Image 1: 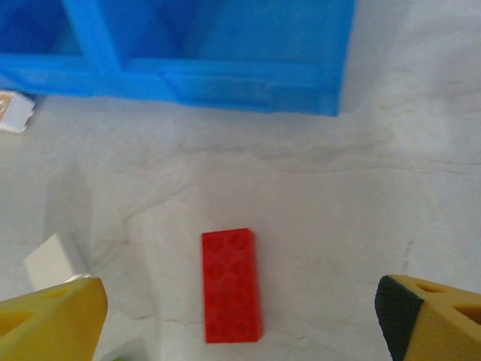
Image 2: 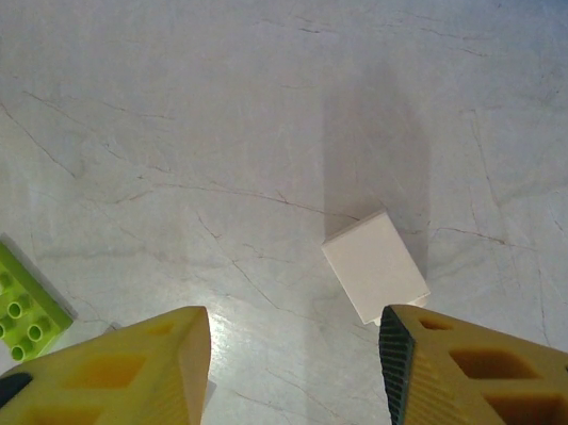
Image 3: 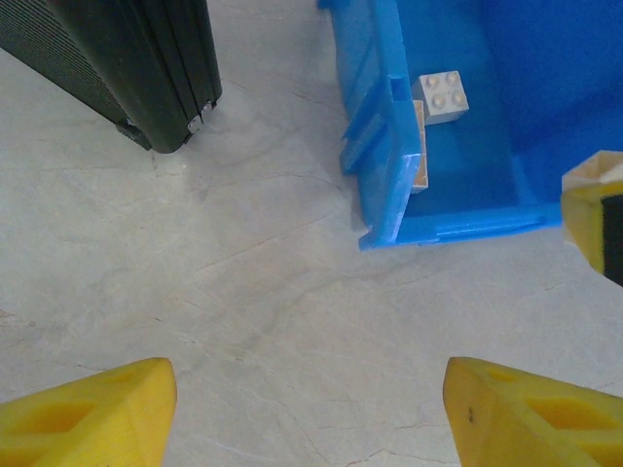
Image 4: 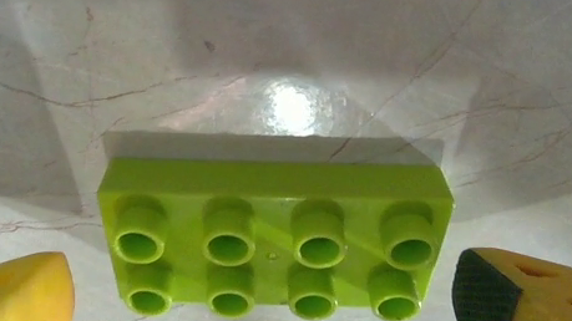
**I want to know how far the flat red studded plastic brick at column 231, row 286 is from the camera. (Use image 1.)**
17.4 centimetres

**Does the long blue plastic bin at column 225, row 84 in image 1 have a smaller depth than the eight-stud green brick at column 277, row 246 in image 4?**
no

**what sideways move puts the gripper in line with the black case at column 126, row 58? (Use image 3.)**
7.3 centimetres to the left

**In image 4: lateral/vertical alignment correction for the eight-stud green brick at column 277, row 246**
0.3 centimetres to the right, 0.5 centimetres up

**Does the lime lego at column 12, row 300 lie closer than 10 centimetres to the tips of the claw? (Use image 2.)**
no

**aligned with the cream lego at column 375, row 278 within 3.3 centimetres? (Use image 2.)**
no

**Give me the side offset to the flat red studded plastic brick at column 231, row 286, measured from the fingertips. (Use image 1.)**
0.5 centimetres to the left

